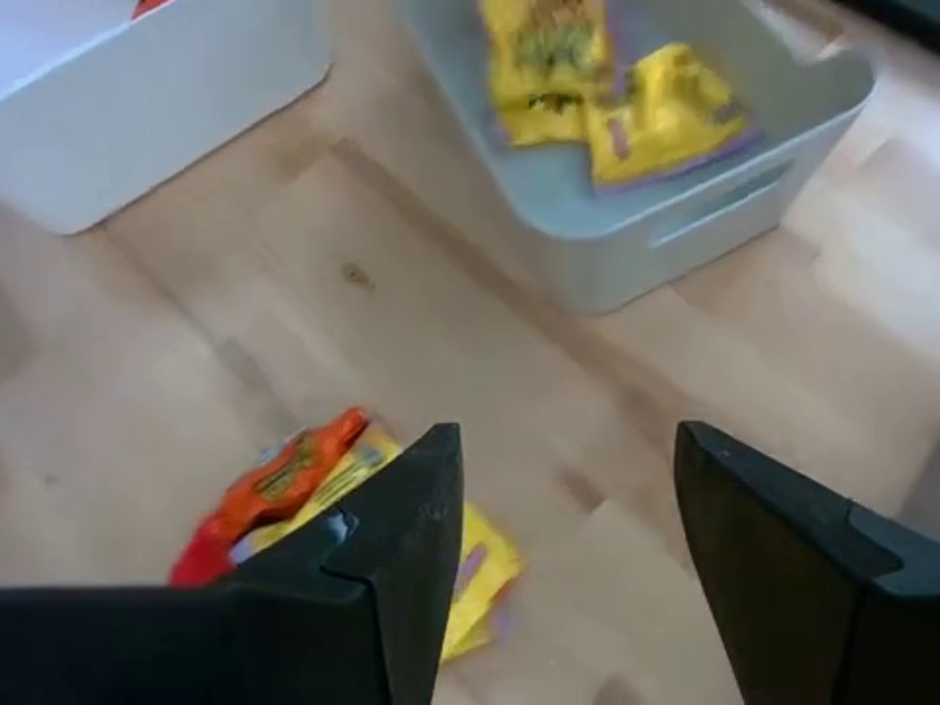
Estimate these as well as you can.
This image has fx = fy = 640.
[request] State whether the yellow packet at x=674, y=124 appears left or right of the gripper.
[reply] Right
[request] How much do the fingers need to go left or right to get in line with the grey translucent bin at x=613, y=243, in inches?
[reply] Right by 0.7 in
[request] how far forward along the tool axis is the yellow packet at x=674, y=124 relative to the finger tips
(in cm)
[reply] Roughly 21.0 cm
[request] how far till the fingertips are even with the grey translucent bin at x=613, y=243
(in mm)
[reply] Roughly 117 mm
